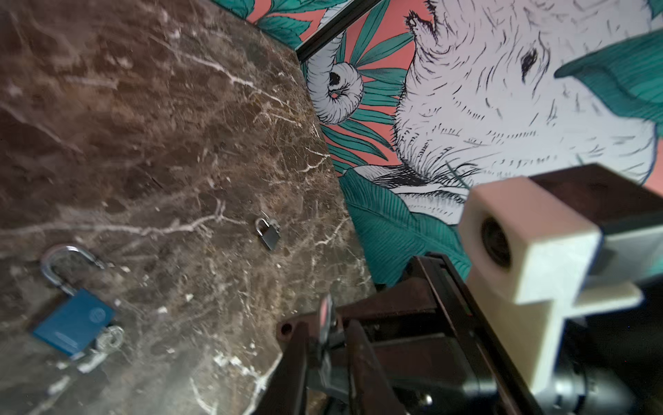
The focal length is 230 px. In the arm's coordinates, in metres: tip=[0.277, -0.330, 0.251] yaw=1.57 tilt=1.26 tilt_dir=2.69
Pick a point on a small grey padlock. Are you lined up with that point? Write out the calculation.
Small grey padlock: at (268, 232)
Where the gripper would land if it went straight down: (113, 349)
Error right in the image ≈ 0.145 m
Error up in the image ≈ 0.157 m
Image right, in the arm's axes = (cos(yaw), sin(yaw)) = (cos(1.57), sin(1.57)) = (0.001, 1.000)
Image up, in the arm's axes = (-sin(yaw), cos(yaw)) = (-1.000, 0.001)
Move = error right * image right + error up * image up = 0.145 * (0.001, 1.000) + 0.157 * (-1.000, 0.001) = (-0.157, 0.145) m
New position = tip + move = (0.277, -0.330) + (-0.157, 0.145) = (0.120, -0.185) m
Length of the move = sqrt((-0.157)^2 + 0.145^2) = 0.214 m
Lined up (within 0.02 m)? 0.214 >= 0.02, so no
